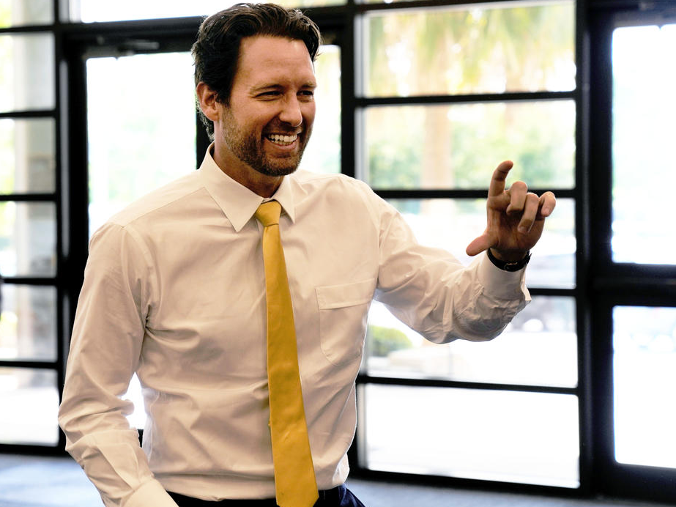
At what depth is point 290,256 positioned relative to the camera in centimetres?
157

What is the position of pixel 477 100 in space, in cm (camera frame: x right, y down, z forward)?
(66, -72, 412)

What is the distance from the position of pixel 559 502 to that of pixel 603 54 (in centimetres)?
204

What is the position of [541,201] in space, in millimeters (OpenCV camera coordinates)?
(323, -82, 1389)

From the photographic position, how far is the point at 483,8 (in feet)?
13.4

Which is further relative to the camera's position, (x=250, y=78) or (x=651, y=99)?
(x=651, y=99)

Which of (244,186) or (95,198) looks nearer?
(244,186)

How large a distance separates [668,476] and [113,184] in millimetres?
3187

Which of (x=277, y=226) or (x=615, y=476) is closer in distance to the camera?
(x=277, y=226)

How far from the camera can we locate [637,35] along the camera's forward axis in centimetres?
393

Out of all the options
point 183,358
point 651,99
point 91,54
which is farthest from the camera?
point 91,54

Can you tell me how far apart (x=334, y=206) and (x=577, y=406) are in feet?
8.96

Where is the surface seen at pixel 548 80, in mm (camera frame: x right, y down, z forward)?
(964, -789, 4001)

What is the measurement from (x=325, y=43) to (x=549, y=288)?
63.7 inches

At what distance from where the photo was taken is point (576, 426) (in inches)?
160

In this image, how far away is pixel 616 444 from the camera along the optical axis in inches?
159

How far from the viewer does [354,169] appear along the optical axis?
14.2ft

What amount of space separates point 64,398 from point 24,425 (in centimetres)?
381

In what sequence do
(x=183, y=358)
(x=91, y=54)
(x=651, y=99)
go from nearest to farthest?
(x=183, y=358)
(x=651, y=99)
(x=91, y=54)

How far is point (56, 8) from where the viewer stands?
15.5 feet

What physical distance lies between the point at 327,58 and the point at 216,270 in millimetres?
3027

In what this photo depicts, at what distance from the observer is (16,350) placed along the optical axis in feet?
16.1

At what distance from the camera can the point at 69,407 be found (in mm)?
1436
